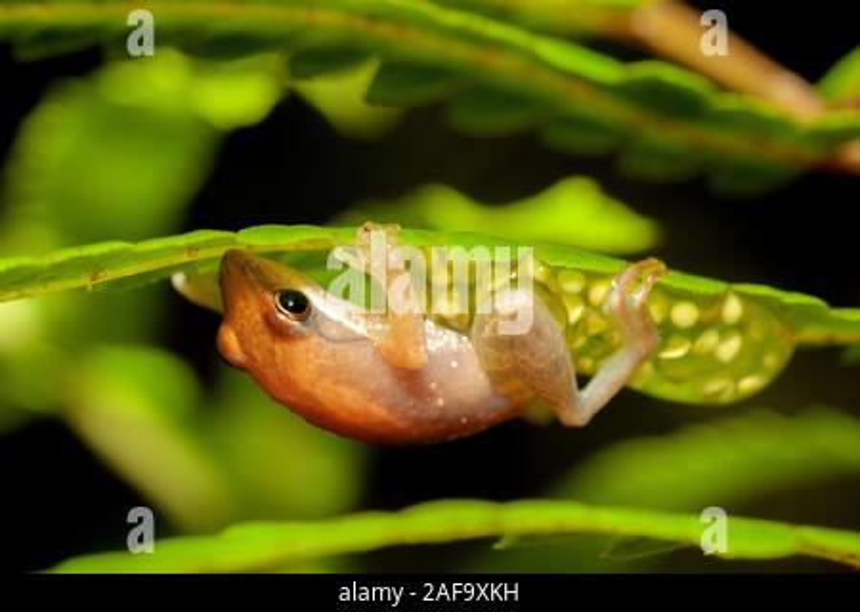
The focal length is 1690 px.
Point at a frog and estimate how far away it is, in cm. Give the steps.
Position in the image: (419, 350)
Opposite edges: (220, 339), (652, 354)
Size in pixels = √((652 - 220)² + (354 - 339)²) = 432 px
Actual size ≈ 2.3 cm
Depth = focal length · actual size / size in pixels = 1690 · 2.3 / 432 = 9.0 cm
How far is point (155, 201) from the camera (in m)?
0.11
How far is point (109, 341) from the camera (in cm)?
11.4
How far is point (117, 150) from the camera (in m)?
0.11
